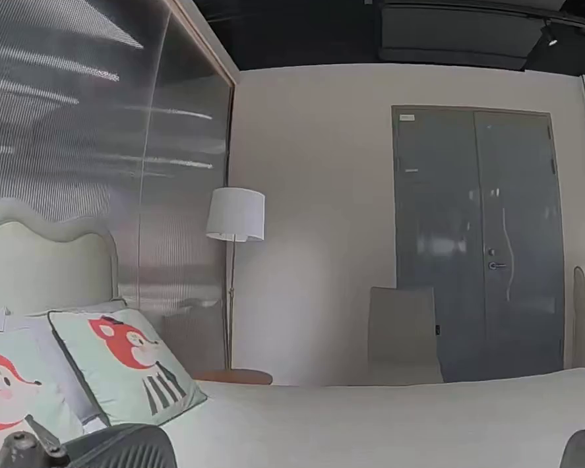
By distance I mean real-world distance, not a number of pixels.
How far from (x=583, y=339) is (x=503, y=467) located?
2.581 m

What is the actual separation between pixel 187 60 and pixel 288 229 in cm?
147.8

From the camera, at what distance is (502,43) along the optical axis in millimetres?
2486

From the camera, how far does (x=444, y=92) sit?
2.894m

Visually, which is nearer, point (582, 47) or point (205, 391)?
point (205, 391)

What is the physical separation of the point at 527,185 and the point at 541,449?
265.6 cm

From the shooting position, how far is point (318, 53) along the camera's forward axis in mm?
3153

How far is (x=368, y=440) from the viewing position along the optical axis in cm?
81.4

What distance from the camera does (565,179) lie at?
8.530 ft

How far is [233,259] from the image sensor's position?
2.999m

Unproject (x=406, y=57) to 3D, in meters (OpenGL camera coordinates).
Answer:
(0.923, 1.551, -2.927)

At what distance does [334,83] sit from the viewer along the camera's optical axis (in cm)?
308.2

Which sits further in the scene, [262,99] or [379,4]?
[262,99]

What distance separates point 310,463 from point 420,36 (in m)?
2.993

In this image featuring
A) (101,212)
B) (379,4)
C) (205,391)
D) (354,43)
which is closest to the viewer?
(205,391)

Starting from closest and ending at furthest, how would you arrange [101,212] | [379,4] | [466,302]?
[101,212]
[379,4]
[466,302]

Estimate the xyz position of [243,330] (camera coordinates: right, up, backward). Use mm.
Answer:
(-405, -749, -2896)

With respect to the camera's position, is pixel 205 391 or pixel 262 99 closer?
pixel 205 391

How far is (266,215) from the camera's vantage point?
118.84 inches

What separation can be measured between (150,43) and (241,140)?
1320mm

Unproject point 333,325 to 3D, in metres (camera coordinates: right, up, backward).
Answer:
(0.301, -0.699, -2.806)

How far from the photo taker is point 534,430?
2.313 ft

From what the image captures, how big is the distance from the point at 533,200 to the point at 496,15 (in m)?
1.532
